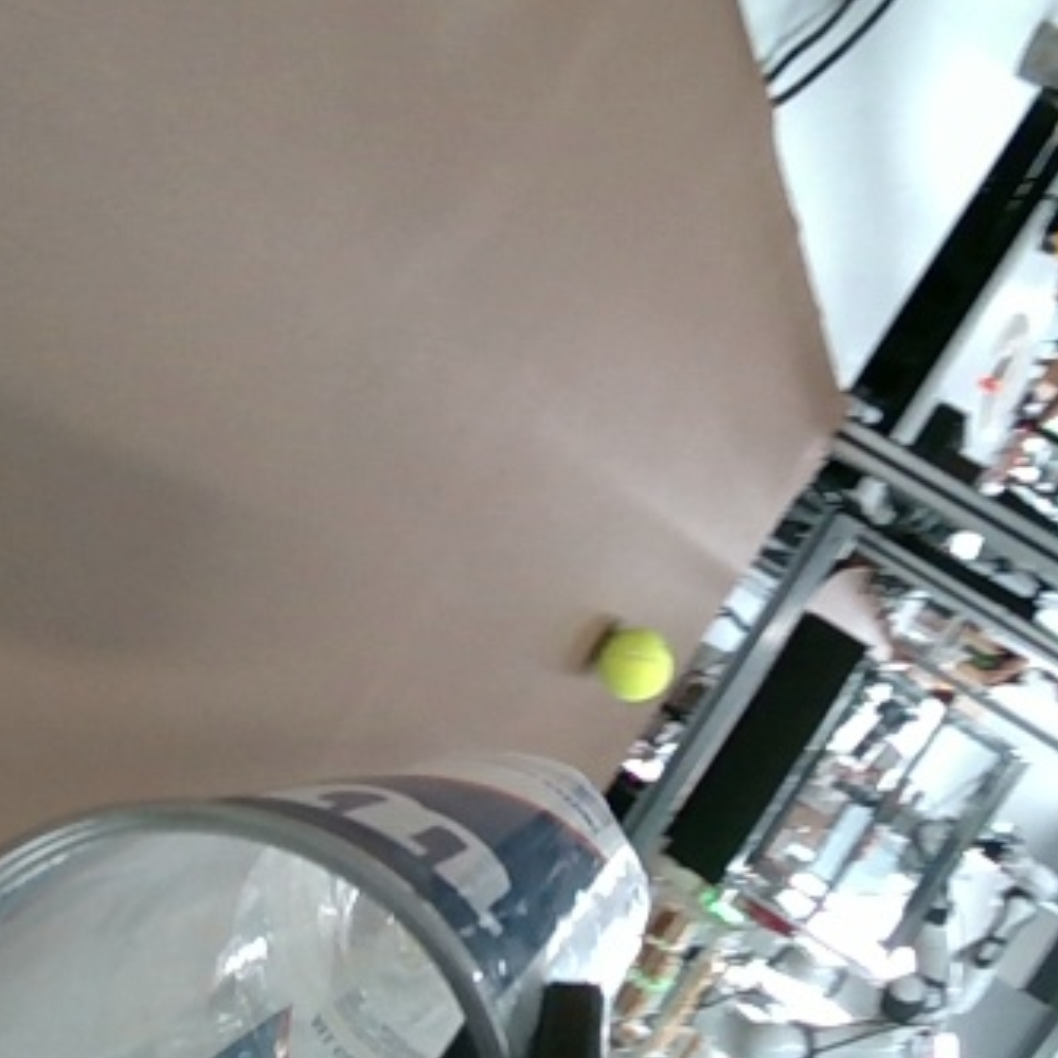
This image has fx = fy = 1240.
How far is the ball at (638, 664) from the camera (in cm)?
111.6
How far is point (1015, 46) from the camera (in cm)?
123.2
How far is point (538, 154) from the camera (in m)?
0.570
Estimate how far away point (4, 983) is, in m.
0.165
